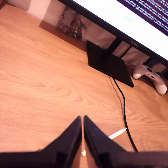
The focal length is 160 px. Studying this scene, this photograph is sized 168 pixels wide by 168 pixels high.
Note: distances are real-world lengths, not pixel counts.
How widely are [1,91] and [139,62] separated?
2.071ft

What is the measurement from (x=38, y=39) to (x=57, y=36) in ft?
0.315

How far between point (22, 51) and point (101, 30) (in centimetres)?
35.5

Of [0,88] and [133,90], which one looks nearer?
[0,88]

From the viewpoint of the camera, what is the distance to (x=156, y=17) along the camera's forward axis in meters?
0.453

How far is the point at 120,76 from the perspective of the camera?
56.0cm

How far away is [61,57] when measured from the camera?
43.7 centimetres

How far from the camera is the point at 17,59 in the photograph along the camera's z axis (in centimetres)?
32.9

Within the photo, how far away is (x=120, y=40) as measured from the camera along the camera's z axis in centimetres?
59.0

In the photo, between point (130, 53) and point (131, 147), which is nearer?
point (131, 147)

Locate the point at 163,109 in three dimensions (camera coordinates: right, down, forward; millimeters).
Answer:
(278, 90, 566)

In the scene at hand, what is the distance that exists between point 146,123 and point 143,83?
245 millimetres

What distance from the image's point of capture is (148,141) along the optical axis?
378mm

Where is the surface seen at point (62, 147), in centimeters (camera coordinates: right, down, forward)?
(-1.1, 3.3, 8.2)

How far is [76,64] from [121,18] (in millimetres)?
178

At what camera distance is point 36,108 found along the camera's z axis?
0.265m

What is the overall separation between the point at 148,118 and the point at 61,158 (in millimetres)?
449

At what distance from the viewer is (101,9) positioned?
1.410ft

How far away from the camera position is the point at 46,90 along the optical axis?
0.311 metres

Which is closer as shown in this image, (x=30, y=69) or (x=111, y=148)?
(x=111, y=148)

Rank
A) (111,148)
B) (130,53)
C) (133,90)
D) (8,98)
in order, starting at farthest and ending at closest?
(130,53) > (133,90) > (8,98) > (111,148)

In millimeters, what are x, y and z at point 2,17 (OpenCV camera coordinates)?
(-215, -178, 420)

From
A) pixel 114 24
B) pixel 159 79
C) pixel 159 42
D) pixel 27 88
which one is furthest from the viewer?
pixel 159 79
